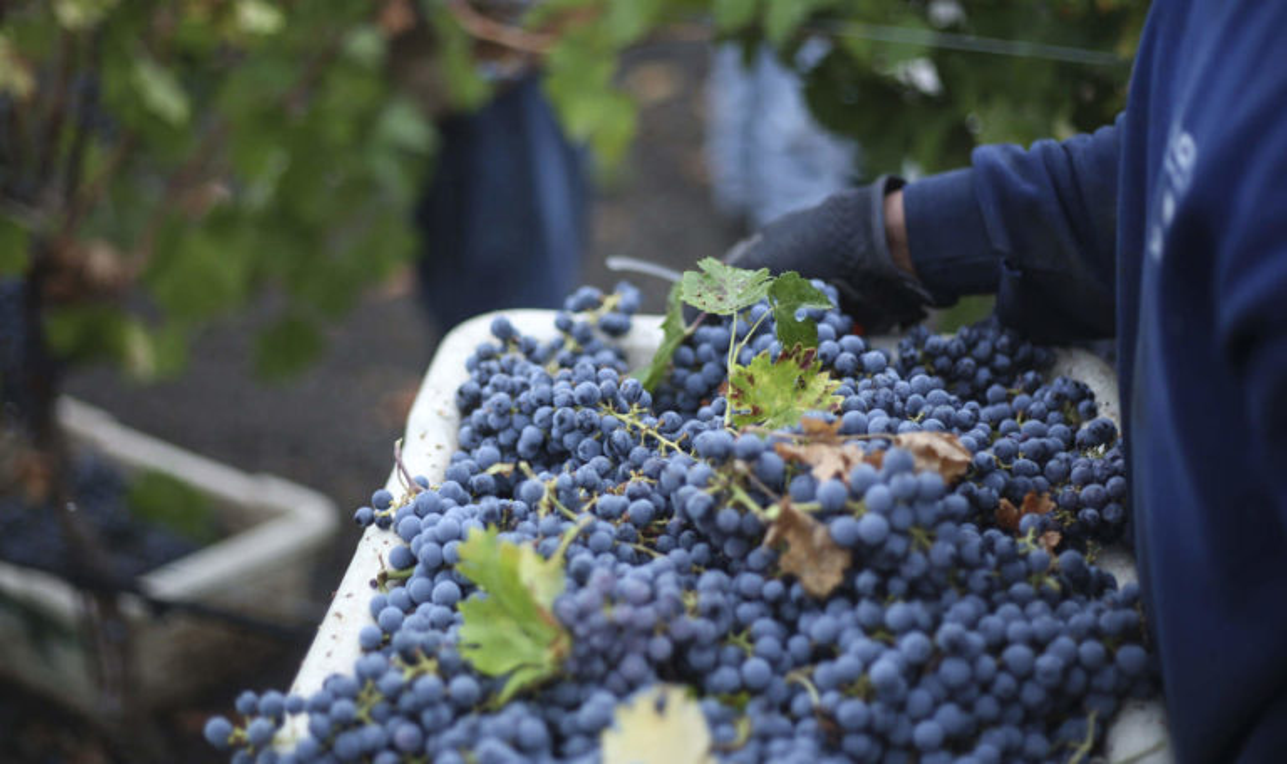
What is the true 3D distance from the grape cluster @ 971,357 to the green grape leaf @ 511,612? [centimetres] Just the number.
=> 39.4
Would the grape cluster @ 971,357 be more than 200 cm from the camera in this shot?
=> Nope
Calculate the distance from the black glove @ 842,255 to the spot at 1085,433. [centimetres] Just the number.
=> 23.1
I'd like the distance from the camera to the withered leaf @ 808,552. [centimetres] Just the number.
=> 91.1
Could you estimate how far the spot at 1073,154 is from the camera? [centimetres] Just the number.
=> 112.9
